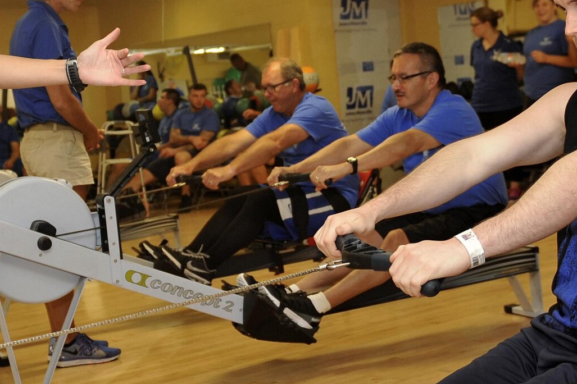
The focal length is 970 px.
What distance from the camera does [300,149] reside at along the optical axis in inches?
183

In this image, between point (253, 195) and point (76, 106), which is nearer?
point (76, 106)

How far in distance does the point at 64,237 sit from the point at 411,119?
157cm

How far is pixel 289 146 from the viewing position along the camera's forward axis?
458cm

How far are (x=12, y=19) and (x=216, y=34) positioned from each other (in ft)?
12.6

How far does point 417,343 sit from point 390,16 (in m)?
10.2

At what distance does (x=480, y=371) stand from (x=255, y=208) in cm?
266

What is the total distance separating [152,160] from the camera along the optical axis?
9.14 meters

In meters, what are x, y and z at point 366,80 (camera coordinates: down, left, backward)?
(-1.54, -1.07, -13.47)

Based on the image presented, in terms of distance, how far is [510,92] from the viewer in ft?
26.4

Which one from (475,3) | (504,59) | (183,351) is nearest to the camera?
(183,351)

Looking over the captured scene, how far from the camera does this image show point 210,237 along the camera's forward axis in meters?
4.61

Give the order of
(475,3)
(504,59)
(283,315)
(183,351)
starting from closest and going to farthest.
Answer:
1. (283,315)
2. (183,351)
3. (504,59)
4. (475,3)

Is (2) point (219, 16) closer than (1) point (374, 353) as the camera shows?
No

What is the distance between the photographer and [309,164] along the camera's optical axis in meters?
4.39

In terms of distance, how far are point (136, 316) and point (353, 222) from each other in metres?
0.47

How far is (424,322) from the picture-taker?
14.6ft

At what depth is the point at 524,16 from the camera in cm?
1187

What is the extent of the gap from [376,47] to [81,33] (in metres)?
5.63

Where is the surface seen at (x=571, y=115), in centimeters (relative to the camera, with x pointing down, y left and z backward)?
(-16, -57, -202)

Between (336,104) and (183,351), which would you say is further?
(336,104)

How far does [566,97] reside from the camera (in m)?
2.13

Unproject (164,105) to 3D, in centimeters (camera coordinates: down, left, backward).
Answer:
(-94, 135, -1039)
